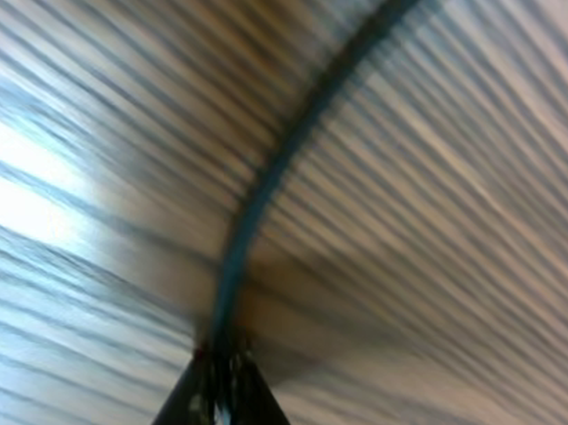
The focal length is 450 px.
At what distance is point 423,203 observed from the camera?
0.08 meters

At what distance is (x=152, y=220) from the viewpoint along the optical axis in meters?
0.08

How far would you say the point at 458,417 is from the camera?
0.11 metres

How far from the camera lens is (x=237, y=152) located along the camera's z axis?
7.2cm

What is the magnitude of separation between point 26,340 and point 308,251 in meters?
0.06

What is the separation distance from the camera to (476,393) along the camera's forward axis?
0.344ft

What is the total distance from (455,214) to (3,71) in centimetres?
7.7

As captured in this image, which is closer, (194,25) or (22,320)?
(194,25)

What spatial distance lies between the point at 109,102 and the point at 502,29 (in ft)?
0.19

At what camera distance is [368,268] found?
0.09 meters

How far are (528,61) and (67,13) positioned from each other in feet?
0.22

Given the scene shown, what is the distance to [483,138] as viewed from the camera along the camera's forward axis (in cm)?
7.5

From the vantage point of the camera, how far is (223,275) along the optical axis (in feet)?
0.27

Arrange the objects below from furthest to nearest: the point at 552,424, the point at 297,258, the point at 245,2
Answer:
the point at 552,424
the point at 297,258
the point at 245,2

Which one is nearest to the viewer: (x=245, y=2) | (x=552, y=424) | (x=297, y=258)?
(x=245, y=2)

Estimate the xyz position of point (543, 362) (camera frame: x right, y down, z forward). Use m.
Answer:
(0.054, 0.032, 0.101)

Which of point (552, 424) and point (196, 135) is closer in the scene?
point (196, 135)

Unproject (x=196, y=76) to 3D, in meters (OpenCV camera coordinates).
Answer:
(-0.013, -0.020, 0.066)

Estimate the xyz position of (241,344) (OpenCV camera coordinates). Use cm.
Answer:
(-0.9, 2.7, 9.2)

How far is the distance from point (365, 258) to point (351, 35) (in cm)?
3.9

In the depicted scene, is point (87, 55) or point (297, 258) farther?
point (297, 258)

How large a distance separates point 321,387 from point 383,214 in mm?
44

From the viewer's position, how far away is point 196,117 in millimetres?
69
